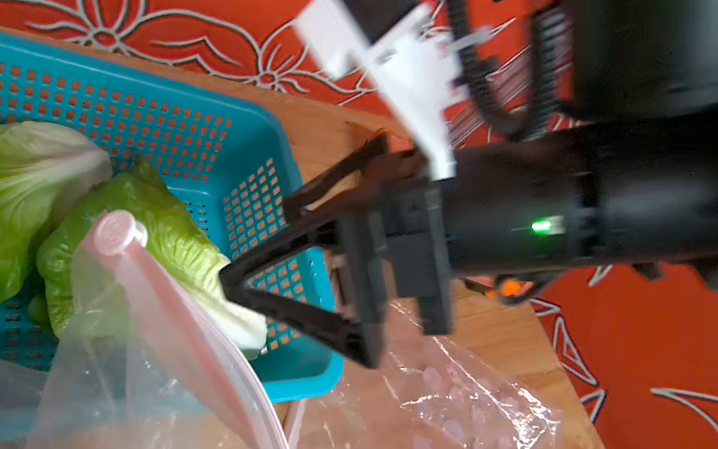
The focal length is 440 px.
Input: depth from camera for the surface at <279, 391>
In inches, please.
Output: 11.4 inches
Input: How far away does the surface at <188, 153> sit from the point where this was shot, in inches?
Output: 16.3 inches
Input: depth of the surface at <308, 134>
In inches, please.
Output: 25.2 inches
